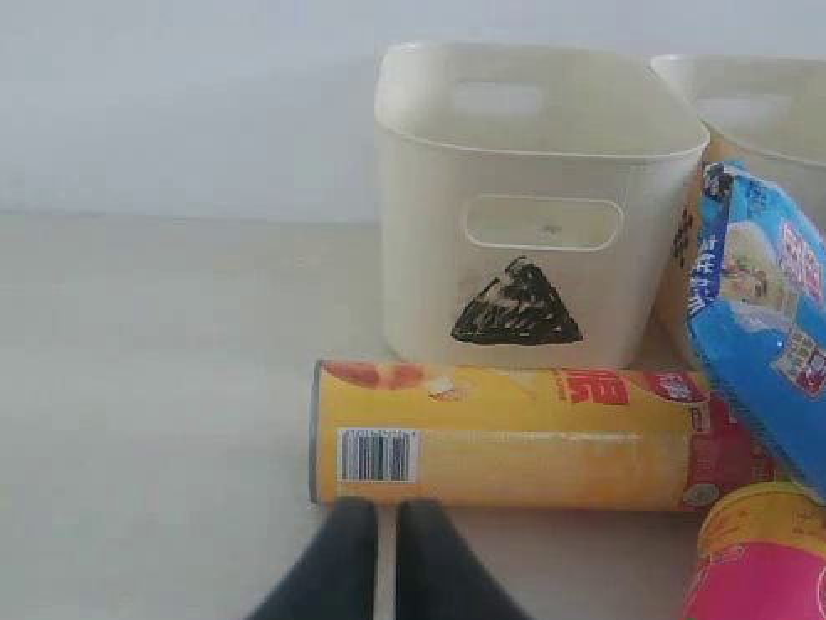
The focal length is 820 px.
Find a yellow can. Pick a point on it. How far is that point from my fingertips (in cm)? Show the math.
Where the fingertips would meet: pixel (409, 585), depth ≈ 12.0 cm
Yellow can: pixel (521, 442), depth ≈ 33.8 cm
Ahead = object depth - fingertip depth = 33.8 - 12.0 = 21.8 cm
Right of the fingertips ≈ 4.9 cm
Down from the fingertips ≈ 0.0 cm
Straight-line distance = √(ahead² + right² + down²) = √(21.8² + 4.9² + 0.0²) = 22.3 cm
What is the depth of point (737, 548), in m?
0.287
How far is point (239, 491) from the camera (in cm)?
39.6
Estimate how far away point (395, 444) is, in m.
0.333
